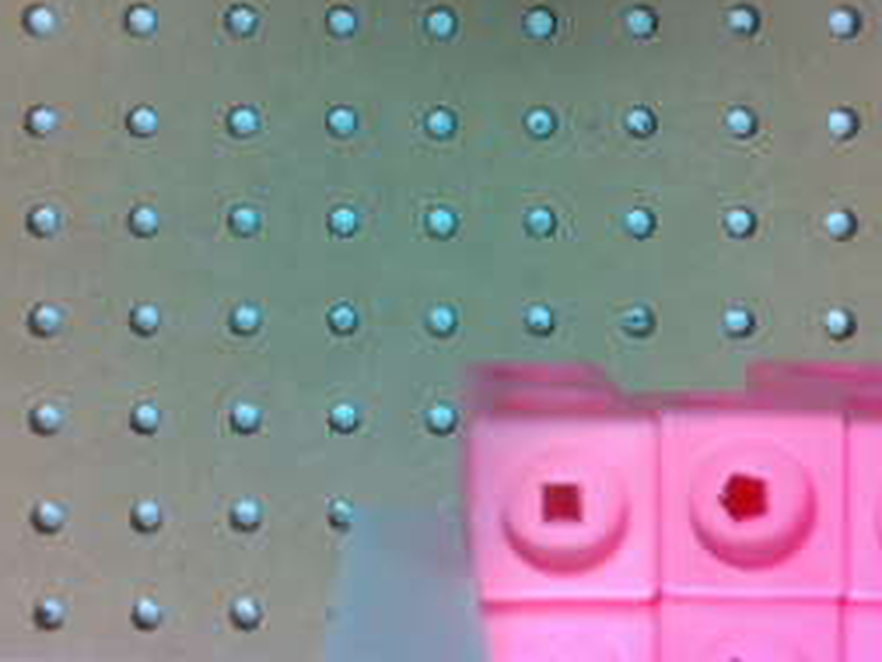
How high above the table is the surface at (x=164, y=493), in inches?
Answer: Relative to the table, the height of the surface at (x=164, y=493) is 0.0 in.
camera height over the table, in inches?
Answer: The lens's height over the table is 10.7 in.
